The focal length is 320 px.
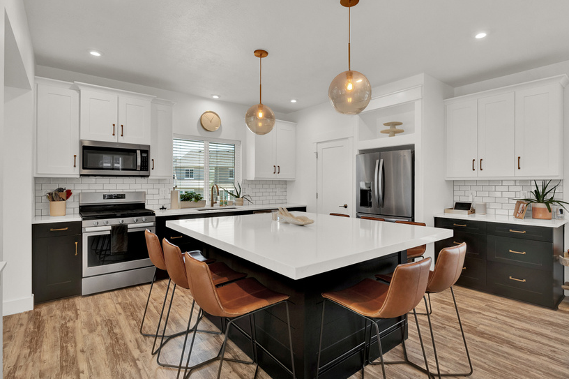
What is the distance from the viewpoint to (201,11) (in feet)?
8.77

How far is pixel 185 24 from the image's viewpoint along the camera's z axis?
2.91 metres

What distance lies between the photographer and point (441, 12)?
2531mm

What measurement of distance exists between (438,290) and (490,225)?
216cm

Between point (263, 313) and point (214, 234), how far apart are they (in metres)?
0.63

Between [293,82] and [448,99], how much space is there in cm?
216

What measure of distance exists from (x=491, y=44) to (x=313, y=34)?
1834 mm

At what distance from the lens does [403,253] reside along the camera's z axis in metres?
2.52

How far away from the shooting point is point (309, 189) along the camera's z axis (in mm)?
5808

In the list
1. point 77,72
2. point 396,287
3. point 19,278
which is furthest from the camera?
point 77,72

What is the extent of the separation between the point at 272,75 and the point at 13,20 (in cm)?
258

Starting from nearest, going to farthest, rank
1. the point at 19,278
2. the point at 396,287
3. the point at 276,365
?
the point at 396,287, the point at 276,365, the point at 19,278

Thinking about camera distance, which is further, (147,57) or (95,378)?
(147,57)

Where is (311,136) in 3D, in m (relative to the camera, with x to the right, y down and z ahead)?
(0.51, -0.98, 5.76)

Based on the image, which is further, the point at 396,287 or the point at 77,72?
the point at 77,72

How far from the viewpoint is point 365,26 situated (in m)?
2.81

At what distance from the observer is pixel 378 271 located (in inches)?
91.5

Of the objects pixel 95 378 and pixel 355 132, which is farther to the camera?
pixel 355 132

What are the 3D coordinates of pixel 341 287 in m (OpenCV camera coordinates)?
(0.38, 0.64, 2.03)

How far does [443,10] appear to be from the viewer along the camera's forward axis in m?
2.49

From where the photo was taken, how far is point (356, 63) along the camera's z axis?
3.66m

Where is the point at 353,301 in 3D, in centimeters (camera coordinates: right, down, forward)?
(39, 63, 176)

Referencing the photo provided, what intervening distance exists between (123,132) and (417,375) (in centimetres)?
423
